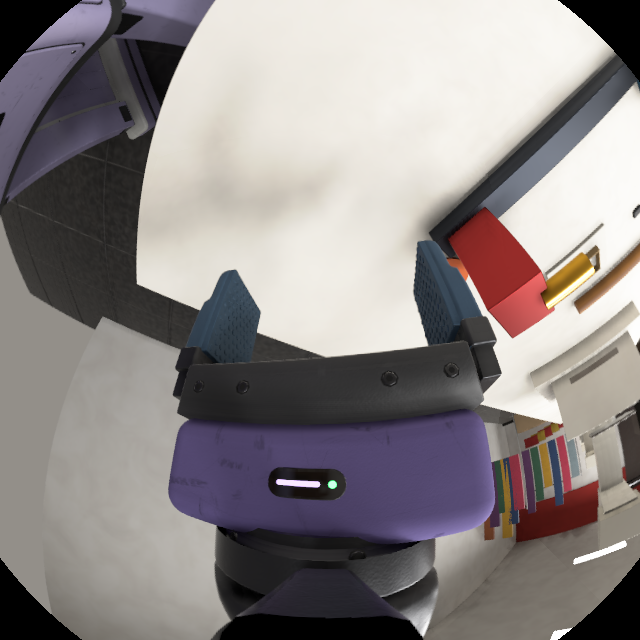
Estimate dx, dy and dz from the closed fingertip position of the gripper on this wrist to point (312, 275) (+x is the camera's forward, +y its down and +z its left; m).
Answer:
(0.187, -0.037, 0.015)

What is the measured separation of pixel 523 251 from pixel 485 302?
58 millimetres

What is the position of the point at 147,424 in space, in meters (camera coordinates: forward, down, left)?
(1.547, 0.892, 1.473)

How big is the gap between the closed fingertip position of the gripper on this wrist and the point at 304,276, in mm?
194

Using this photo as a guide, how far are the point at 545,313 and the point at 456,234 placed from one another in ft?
0.421

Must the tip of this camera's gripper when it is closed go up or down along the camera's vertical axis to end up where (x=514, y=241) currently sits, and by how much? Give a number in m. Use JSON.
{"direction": "up", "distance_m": 0.047}

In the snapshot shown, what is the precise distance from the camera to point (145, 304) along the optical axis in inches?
61.49

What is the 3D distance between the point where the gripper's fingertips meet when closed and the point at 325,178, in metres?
0.145

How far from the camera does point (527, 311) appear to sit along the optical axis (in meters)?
0.164

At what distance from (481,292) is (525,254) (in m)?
0.054

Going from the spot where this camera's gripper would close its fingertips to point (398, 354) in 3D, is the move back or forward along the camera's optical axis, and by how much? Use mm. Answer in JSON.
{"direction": "back", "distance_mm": 64}

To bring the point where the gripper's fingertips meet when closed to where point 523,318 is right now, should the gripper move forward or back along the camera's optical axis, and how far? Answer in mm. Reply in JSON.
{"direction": "forward", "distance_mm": 42}

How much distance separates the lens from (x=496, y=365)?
6.1cm

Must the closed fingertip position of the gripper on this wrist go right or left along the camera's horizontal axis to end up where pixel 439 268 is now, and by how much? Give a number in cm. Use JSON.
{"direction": "right", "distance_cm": 4.6}

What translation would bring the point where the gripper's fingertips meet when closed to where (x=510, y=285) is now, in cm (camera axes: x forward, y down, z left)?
(2.2, -0.6, -15.0)

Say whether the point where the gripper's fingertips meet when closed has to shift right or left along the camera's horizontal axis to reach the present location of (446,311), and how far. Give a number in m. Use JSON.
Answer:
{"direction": "right", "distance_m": 0.042}

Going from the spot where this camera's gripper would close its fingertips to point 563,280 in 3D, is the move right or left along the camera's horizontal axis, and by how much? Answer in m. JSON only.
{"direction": "right", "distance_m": 0.200}

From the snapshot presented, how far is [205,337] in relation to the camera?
0.315 feet

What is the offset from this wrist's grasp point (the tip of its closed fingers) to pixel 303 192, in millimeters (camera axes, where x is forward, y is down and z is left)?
(95, -110, 22)

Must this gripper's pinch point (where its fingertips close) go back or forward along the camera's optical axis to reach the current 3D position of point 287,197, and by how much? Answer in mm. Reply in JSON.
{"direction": "forward", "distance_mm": 100}
